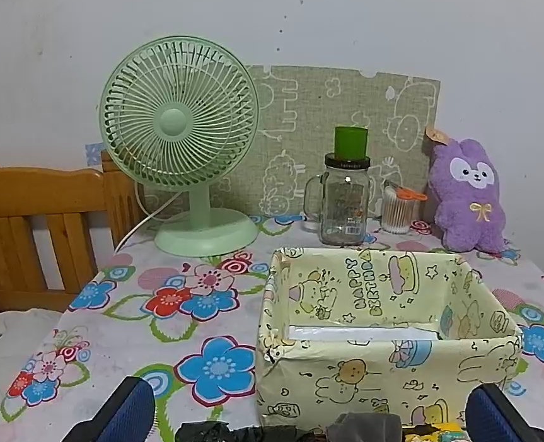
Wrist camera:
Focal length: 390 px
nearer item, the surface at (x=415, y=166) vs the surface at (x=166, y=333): the surface at (x=166, y=333)
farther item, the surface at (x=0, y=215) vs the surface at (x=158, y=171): the surface at (x=0, y=215)
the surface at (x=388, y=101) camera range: 67.2 cm
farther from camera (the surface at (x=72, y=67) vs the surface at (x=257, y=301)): the surface at (x=72, y=67)
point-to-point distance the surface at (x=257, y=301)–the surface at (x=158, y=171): 21.8 cm
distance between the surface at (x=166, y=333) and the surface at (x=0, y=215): 63.1 cm
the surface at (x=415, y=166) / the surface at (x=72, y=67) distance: 70.6 cm
